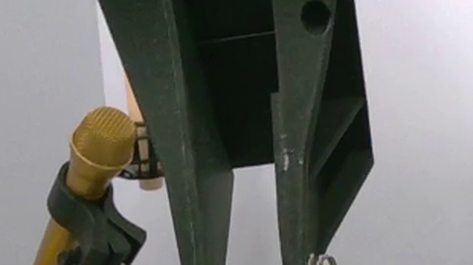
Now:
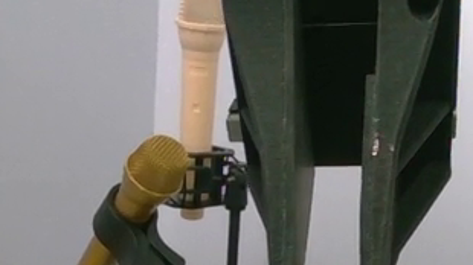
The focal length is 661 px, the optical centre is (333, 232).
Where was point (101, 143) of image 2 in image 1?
[52, 122]
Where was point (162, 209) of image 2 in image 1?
[117, 182]
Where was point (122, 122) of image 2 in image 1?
[71, 98]
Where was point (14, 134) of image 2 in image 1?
out of view
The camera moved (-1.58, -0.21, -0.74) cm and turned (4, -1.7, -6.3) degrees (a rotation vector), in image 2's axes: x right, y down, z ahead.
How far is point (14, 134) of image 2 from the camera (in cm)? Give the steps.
Same point in image 1: out of view, so can't triangulate
Depth by eye ≈ 74.9 cm
